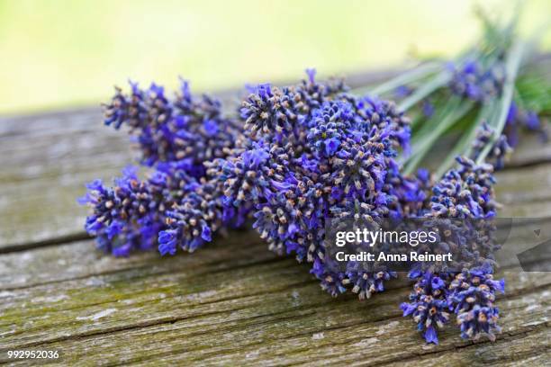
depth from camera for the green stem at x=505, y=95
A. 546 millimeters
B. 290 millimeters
B.
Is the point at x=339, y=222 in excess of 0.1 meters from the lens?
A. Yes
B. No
A.
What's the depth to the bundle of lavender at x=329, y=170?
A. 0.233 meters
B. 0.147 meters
A.
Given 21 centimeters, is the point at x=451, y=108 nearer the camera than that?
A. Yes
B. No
B.
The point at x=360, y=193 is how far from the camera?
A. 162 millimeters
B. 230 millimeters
B.
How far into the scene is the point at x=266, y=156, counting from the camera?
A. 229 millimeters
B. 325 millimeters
A.
